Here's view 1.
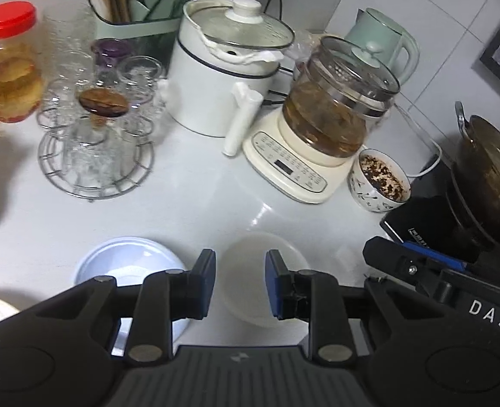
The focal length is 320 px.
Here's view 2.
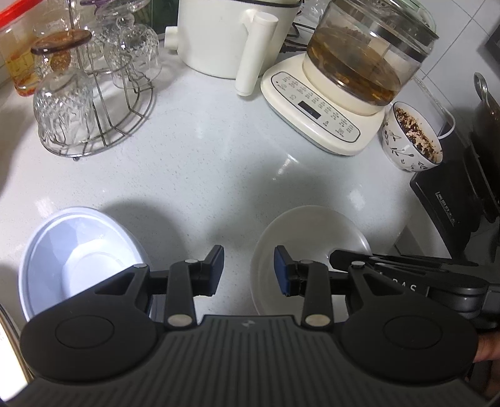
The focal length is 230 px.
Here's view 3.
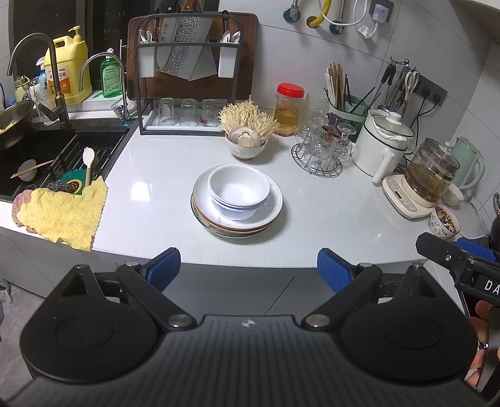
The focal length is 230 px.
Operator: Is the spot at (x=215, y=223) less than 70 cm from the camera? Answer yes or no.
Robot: Yes.
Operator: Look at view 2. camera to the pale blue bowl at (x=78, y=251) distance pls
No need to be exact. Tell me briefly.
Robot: Roughly 17 cm.
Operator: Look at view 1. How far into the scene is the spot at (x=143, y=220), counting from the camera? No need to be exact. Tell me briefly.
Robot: Close to 39 cm.
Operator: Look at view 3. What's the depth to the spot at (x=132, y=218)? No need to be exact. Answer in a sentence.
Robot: The spot at (x=132, y=218) sits about 45 cm away.
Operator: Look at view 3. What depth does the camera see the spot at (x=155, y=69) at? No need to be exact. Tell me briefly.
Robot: About 55 cm.
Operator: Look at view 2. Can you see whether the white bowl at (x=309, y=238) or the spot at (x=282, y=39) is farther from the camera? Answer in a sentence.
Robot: The spot at (x=282, y=39) is deeper.
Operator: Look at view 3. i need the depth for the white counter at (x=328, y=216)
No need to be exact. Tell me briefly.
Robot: 55 cm from the camera.
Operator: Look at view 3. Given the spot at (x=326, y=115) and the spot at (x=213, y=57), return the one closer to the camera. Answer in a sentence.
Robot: I'd say the spot at (x=213, y=57).
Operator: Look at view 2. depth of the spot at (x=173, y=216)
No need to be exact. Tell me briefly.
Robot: About 21 cm.
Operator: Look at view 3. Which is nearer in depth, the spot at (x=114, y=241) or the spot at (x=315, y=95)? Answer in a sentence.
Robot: The spot at (x=114, y=241) is nearer the lens.
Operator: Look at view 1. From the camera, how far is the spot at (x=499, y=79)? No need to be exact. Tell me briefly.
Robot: Around 61 cm.
